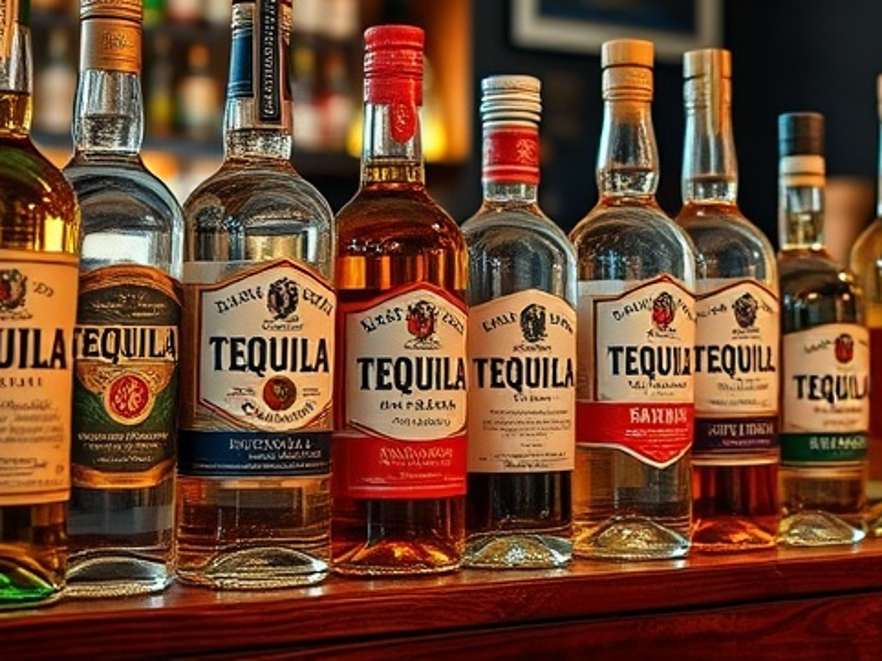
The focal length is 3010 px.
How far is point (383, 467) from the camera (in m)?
1.513
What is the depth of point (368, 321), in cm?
152.4
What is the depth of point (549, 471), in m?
1.581
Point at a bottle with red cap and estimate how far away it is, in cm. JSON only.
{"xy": [399, 339], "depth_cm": 152.0}
